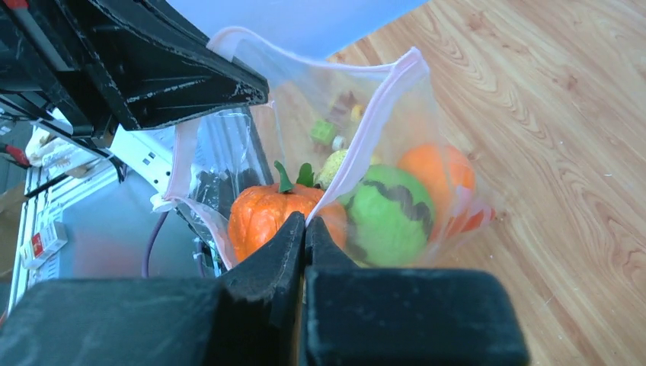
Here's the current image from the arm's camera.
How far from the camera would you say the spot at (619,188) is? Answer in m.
It's 0.389 meters away.
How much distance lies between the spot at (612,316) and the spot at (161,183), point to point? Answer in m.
Roughly 0.530 meters in a straight line.
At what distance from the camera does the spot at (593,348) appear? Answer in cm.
I'd estimate 34.0 centimeters.
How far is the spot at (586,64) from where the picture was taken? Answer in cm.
Somewhere near 46.4 centimeters.
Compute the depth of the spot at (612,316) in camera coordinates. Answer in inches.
It's 13.6 inches away.
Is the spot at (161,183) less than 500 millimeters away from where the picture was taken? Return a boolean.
true
